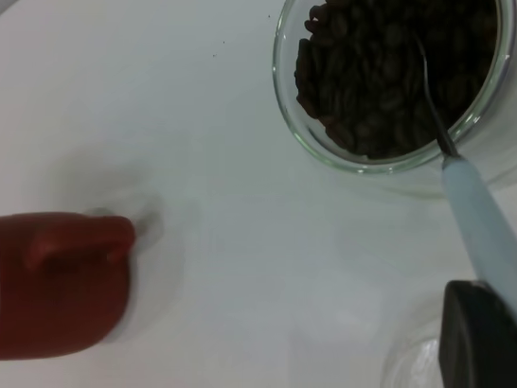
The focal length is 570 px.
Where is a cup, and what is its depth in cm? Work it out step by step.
Pixel: (56, 267)
Endpoints: (58, 213), (58, 355)
Apparent span = 355 - 213 = 142 px
Real span: about 8.9 cm
Depth = focal length * real span / apparent span = 570 * 8.9 / 142 = 35.7 cm
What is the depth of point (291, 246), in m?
0.301
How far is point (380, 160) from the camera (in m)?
0.195
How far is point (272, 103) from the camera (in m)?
0.315
